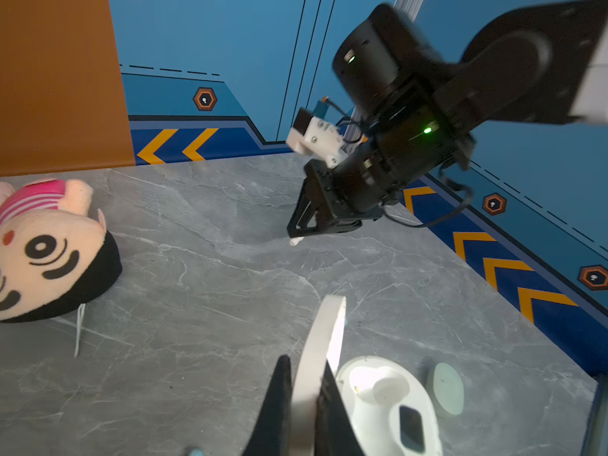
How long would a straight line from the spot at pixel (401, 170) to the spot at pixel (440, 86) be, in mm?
65
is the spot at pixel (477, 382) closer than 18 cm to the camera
no
